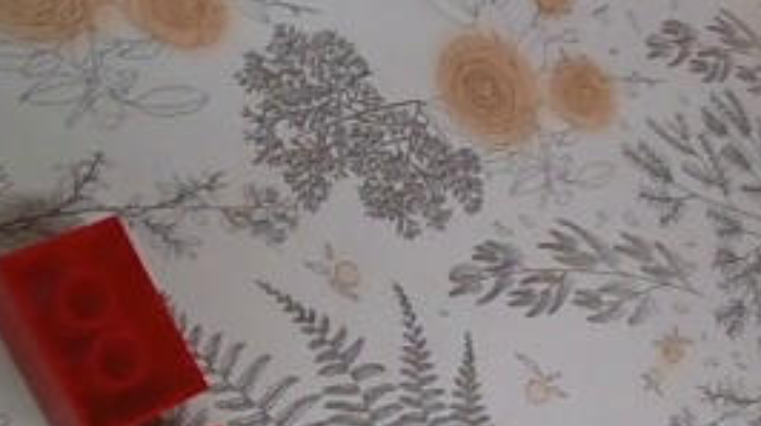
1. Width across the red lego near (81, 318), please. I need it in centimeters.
3.5
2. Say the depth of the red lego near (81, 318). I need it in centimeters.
25.8
